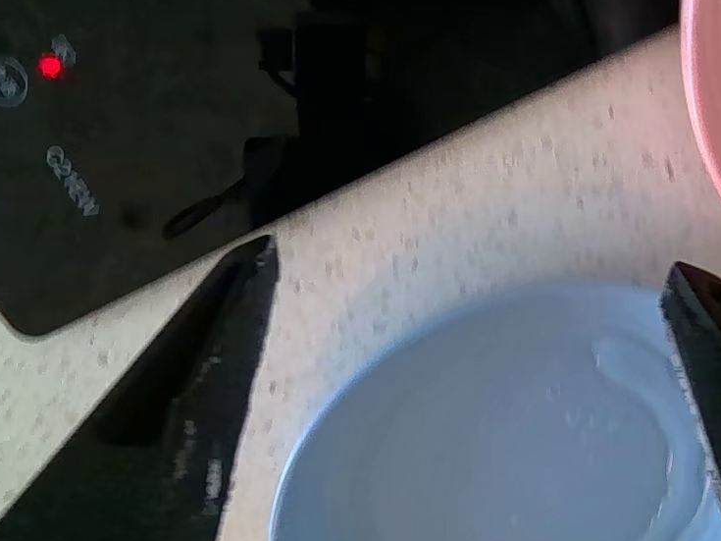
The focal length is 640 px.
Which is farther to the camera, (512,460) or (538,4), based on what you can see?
(512,460)

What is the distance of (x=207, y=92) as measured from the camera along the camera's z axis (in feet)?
0.633

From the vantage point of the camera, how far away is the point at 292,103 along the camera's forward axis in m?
0.195

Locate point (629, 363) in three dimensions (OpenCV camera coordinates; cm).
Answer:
(9.9, 3.4, 22.6)

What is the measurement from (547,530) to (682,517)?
5.6 cm

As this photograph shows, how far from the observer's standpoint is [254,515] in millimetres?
244

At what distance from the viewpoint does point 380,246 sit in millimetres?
215

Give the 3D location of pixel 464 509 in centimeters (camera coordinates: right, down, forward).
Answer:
(4.1, 9.4, 24.7)

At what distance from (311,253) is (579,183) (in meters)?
0.093

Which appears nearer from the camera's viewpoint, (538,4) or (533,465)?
(538,4)

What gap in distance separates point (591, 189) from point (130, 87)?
0.148m

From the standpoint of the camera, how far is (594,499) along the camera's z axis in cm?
24.9

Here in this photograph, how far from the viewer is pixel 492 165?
20.8cm

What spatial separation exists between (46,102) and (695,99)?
189mm

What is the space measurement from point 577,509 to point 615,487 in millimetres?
18

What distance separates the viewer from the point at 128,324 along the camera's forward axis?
220 millimetres

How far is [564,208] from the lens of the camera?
214 mm

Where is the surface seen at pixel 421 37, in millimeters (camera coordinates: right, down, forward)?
(19, -69, 190)

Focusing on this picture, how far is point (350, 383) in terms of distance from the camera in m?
0.205

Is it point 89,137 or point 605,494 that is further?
point 605,494

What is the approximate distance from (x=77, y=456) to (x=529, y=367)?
17.9cm
